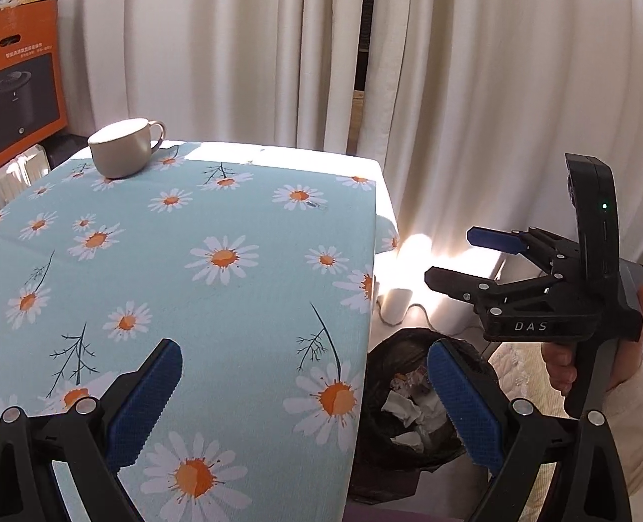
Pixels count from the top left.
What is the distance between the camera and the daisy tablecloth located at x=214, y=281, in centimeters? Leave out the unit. 24.2
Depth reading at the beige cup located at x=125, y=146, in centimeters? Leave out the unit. 33.9
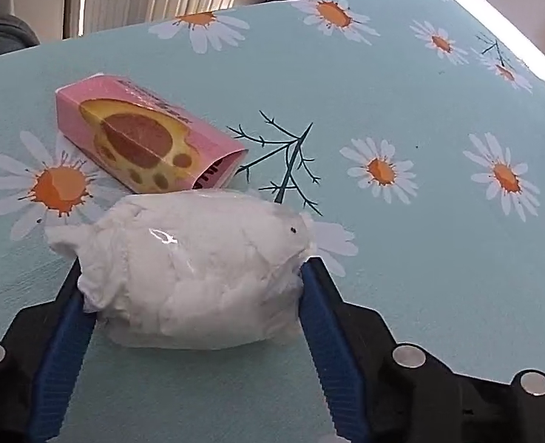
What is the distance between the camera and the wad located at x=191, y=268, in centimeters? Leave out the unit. 11.1
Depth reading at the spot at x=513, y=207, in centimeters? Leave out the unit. 24.3
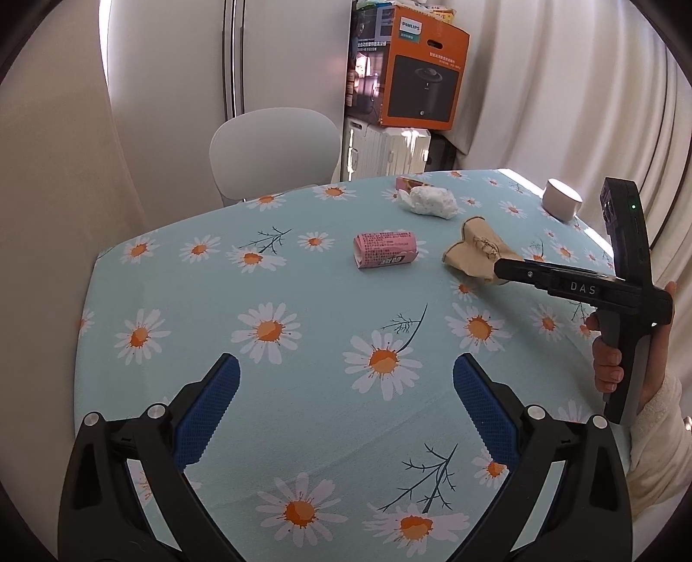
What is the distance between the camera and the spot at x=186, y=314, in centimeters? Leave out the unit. 22.0
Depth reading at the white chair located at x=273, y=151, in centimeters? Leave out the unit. 67.9
